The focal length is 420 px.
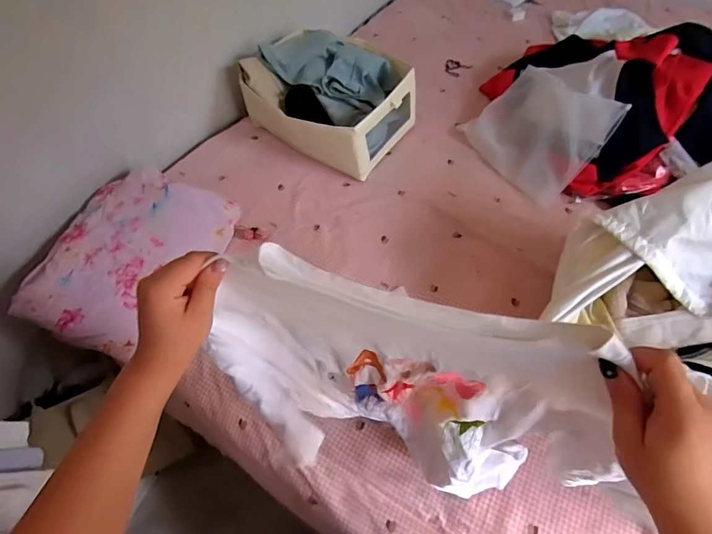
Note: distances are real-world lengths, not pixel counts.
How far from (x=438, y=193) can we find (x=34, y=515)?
3.113 feet

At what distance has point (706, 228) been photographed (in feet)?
2.053

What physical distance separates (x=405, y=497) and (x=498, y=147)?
855mm

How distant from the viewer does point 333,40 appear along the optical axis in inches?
45.02

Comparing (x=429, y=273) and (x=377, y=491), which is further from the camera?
(x=429, y=273)

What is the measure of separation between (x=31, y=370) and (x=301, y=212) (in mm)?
797

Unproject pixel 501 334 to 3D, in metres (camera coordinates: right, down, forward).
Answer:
(0.105, 0.049, 0.306)

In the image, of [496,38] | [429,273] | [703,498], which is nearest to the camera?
[703,498]

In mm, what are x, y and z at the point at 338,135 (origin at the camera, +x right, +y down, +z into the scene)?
(-43, -318, 1018)

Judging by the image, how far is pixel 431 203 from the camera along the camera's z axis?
1.041m

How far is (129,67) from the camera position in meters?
0.962

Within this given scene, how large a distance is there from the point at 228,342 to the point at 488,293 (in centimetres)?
63.4

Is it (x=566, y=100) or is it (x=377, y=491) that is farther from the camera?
(x=566, y=100)

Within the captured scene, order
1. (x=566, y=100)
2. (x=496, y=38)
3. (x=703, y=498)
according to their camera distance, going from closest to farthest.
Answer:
1. (x=703, y=498)
2. (x=566, y=100)
3. (x=496, y=38)

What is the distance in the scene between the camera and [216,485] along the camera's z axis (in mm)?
1171

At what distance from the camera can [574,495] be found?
69.0 cm

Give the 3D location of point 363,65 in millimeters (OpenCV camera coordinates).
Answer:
(20, -527, 1106)

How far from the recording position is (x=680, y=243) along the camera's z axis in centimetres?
63.5

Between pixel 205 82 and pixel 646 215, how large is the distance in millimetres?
1097

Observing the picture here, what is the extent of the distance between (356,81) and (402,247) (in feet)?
1.568

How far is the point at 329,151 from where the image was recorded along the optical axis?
1.058m

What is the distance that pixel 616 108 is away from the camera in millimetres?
952

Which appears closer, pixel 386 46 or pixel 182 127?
pixel 182 127
